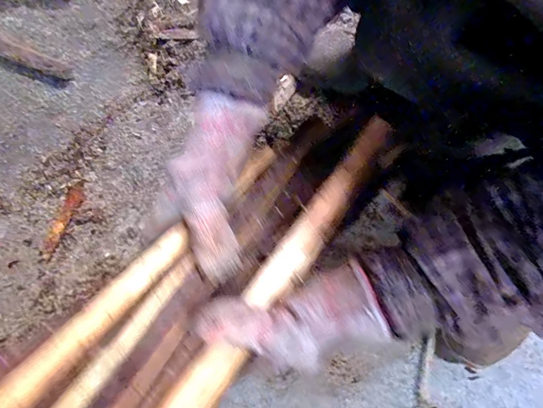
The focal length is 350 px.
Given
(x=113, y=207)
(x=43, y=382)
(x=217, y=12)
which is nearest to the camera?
(x=43, y=382)

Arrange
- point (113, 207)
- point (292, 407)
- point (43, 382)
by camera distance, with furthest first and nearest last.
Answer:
point (113, 207) > point (292, 407) > point (43, 382)

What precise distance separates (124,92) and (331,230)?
37.0 centimetres

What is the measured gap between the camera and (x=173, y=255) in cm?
24.8

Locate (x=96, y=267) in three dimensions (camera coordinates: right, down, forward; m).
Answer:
(-0.212, 0.075, 0.425)

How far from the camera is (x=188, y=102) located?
47.8 centimetres

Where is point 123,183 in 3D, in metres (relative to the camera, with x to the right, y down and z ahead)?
(-0.194, -0.028, 0.454)

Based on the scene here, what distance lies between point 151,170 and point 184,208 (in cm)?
23.7

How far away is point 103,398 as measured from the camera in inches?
8.07

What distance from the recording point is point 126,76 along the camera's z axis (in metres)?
0.49

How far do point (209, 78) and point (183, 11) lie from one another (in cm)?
31.4

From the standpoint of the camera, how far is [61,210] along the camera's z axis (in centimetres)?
44.4

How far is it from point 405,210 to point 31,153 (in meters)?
0.47

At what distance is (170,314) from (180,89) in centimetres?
34.4

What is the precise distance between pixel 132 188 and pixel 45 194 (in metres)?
0.11

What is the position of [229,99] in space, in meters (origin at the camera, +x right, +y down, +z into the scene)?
(-0.031, -0.078, 0.253)

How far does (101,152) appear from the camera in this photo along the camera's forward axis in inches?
18.25

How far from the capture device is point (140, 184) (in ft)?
1.49

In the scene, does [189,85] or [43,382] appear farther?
[189,85]

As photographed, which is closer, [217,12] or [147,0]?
[217,12]

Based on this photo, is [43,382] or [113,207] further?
[113,207]

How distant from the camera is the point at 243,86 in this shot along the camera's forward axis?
0.848 feet

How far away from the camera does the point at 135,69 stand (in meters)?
0.49
